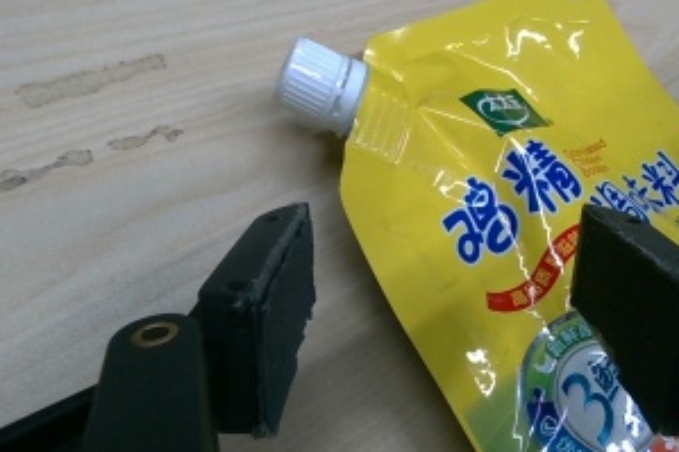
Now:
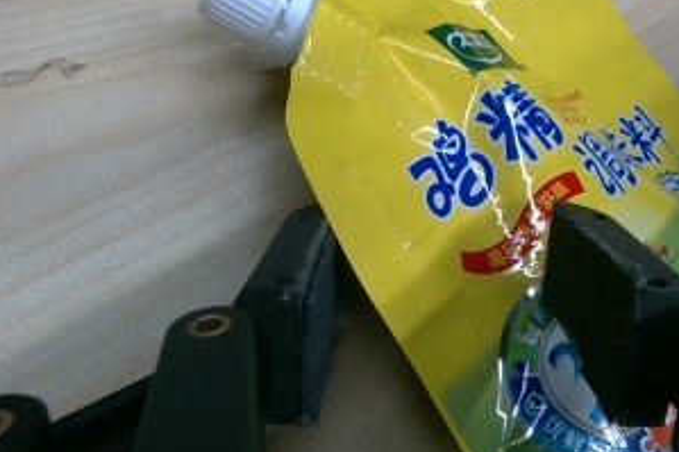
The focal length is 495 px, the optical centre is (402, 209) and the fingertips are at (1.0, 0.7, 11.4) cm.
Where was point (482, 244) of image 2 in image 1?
[506, 286]
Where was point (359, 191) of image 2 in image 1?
[399, 244]
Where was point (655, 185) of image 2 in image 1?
[674, 227]
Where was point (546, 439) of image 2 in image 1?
out of view
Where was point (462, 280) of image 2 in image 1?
[487, 317]
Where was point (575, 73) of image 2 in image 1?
[600, 124]
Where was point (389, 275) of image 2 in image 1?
[422, 313]
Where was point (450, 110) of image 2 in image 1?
[480, 167]
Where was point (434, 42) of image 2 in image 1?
[466, 108]
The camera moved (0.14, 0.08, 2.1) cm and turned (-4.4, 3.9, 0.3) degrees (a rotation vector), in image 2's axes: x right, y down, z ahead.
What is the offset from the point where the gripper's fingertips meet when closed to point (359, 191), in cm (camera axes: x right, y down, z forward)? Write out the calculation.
Match in image 1: (399, 244)
Lens distortion: small, but the shift is too small to rely on once the turn is undone
Estimated depth ≈ 9.4 cm
Right of the camera = (x − centre x) × depth / focal length = (359 − 402) × 9.4 / 495 = -0.8 cm
Down from the camera = (y − centre y) × depth / focal length = (191 − 209) × 9.4 / 495 = -0.3 cm
Offset = (right, down, depth) − fingertips = (-0.8, -0.3, 9.4) − (1.0, 0.7, 11.4) = (-1.8, -1.0, -2.0) cm
Is that point where the fingertips would close? maybe
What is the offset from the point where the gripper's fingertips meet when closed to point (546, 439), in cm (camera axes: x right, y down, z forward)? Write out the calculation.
Match in image 1: out of view, so can't triangulate
Estimated depth ≈ 9.7 cm
Right of the camera = (x − centre x) × depth / focal length = (546 − 402) × 9.7 / 495 = 2.8 cm
Down from the camera = (y − centre y) × depth / focal length = (439 − 209) × 9.7 / 495 = 4.5 cm
Offset = (right, down, depth) − fingertips = (2.8, 4.5, 9.7) − (1.0, 0.7, 11.4) = (1.8, 3.8, -1.7) cm
Is that point where the fingertips would close? no
